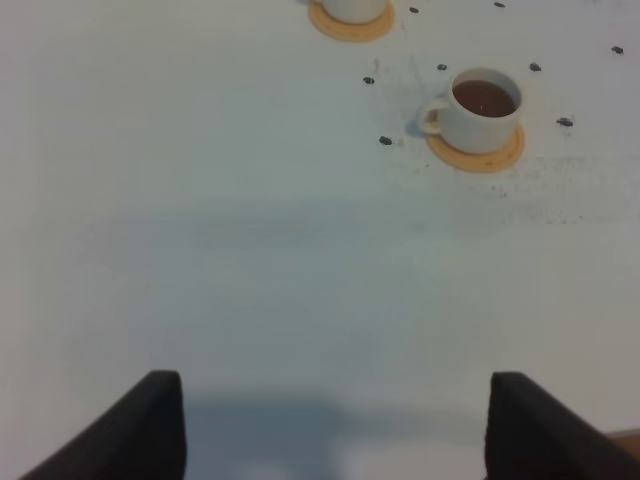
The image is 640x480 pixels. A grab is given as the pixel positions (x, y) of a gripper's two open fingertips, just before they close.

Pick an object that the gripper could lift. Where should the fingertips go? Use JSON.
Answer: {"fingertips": [[441, 85], [507, 166]]}

